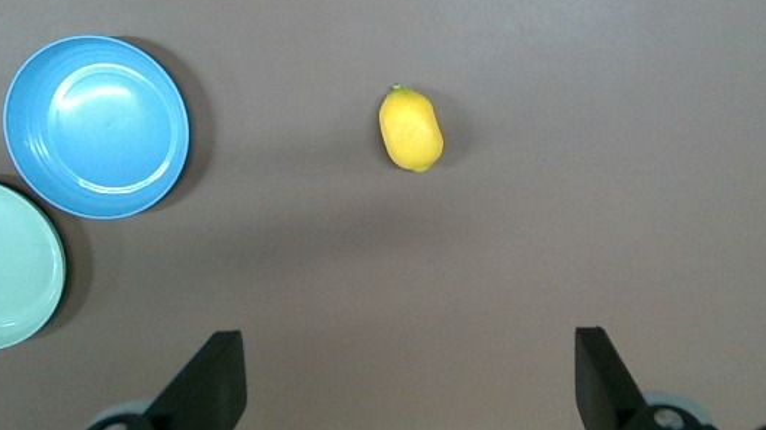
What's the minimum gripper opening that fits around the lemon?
Roughly 57 mm.
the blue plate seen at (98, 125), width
Roughly 195 mm.
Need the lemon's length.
Roughly 94 mm.
